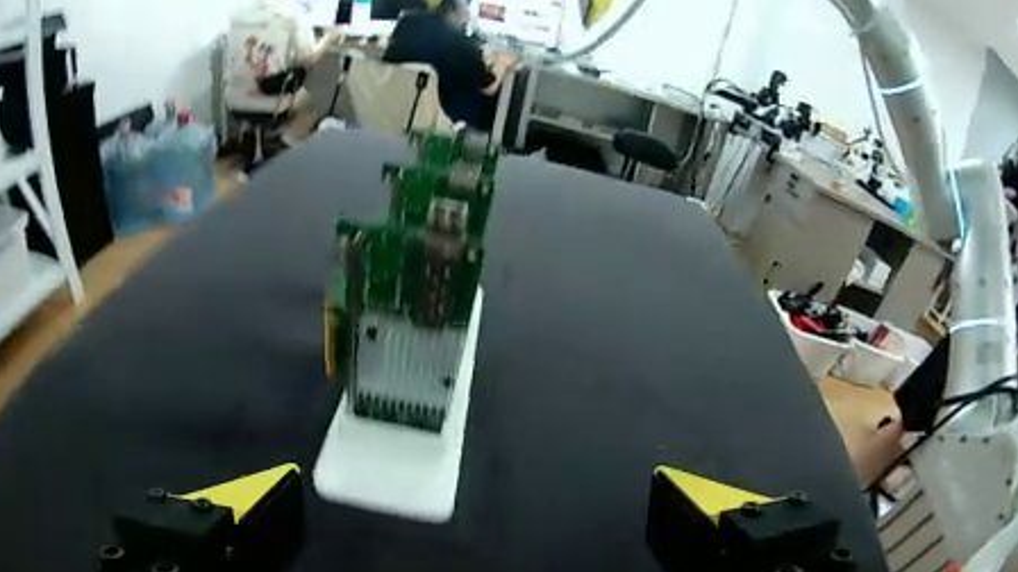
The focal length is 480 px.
What is the true 3D distance from the module at (410, 271) to the white stand at (385, 468)?

It comes to 13.0 cm.

